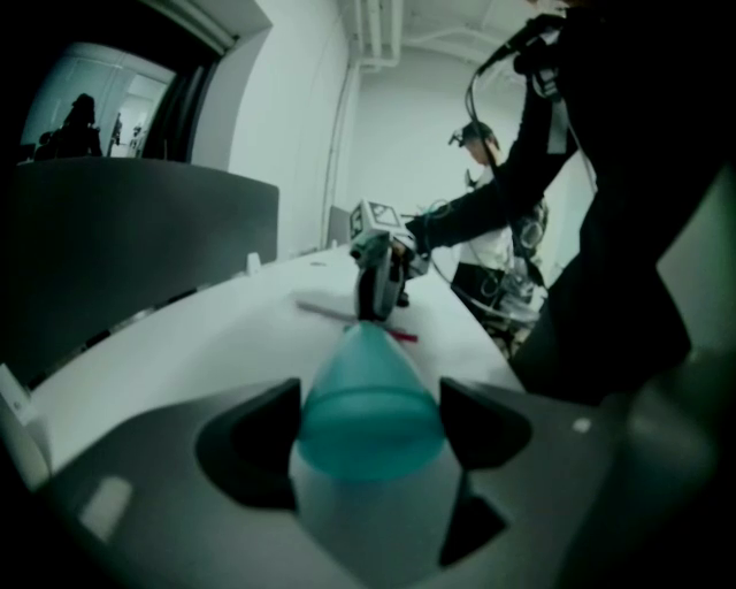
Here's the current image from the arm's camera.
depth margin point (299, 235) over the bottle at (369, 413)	980 mm.
